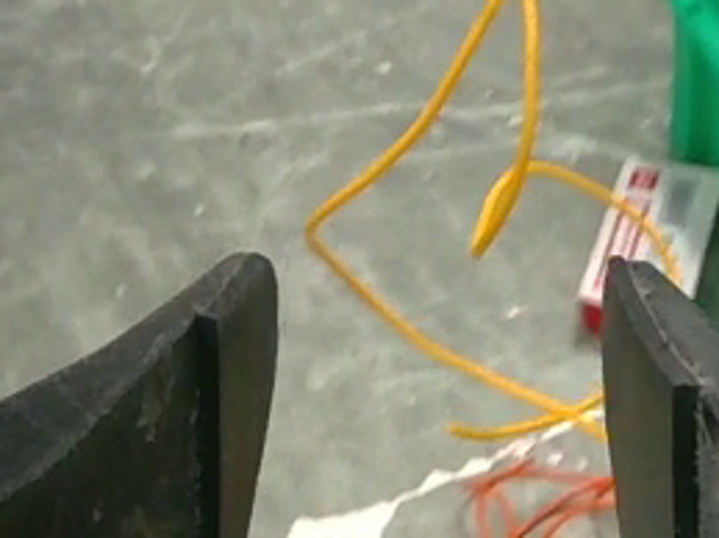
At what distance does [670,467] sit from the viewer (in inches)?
3.77

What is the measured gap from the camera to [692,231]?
414 millimetres

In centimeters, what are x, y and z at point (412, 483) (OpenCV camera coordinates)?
(1.8, 6.7, 39.1)

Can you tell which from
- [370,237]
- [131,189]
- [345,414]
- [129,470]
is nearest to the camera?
[129,470]

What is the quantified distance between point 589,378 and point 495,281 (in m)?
0.05

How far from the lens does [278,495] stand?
1.298 feet

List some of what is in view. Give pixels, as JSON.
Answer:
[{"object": "lifted yellow cable", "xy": [531, 56]}]

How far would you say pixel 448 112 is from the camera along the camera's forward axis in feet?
1.62

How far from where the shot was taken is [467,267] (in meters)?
0.44

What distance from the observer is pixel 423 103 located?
49.9 centimetres

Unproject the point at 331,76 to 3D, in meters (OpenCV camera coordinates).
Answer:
(-0.011, -0.084, 0.518)

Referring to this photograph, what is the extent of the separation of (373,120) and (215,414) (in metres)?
0.38

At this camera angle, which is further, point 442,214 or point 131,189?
point 131,189

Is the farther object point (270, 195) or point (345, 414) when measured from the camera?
point (270, 195)

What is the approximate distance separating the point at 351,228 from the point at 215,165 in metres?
0.07

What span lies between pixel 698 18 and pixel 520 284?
0.11 metres

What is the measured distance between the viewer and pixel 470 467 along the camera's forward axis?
39.0cm

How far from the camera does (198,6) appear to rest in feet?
1.84
